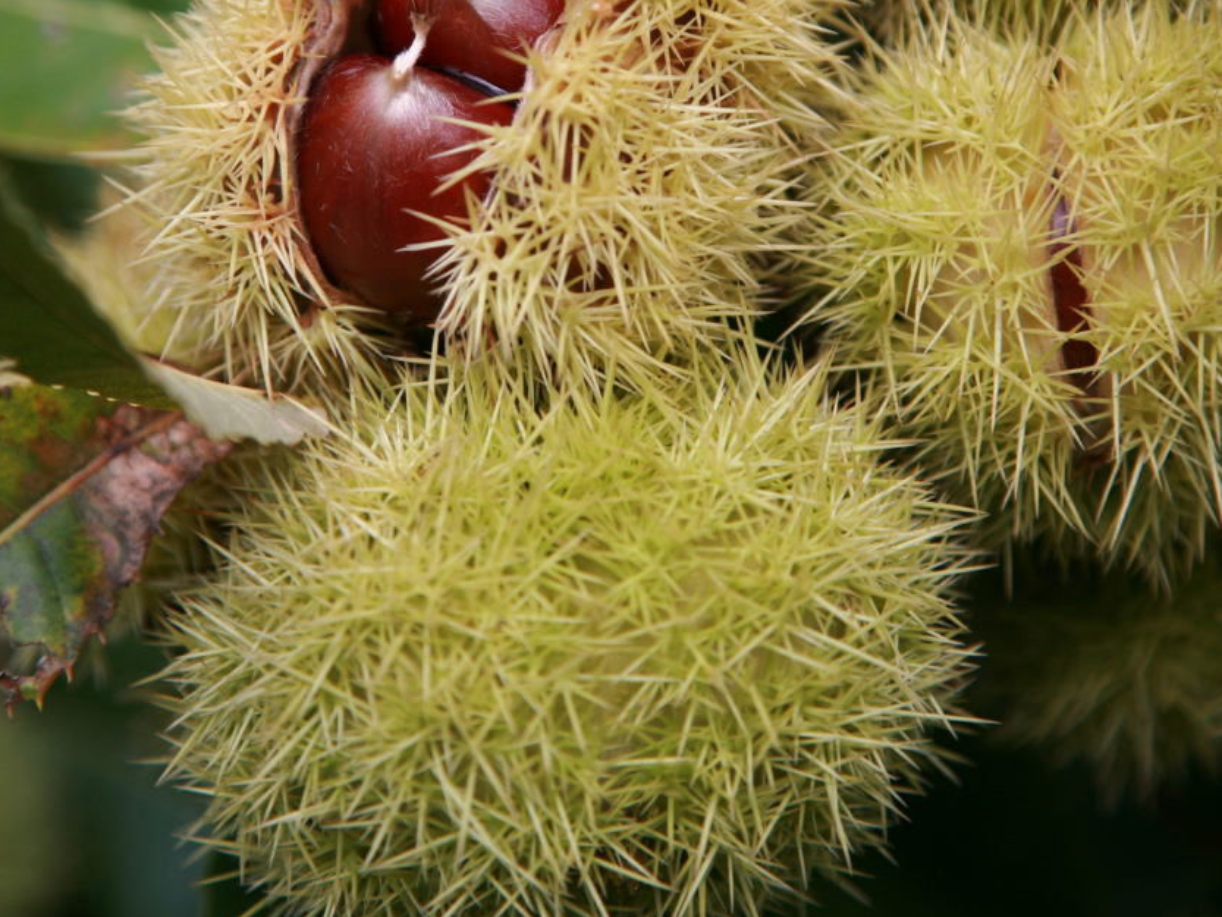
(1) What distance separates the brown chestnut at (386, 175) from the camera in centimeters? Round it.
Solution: 18
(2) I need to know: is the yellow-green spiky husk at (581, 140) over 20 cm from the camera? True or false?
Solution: False.
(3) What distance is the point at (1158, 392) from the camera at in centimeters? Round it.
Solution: 18
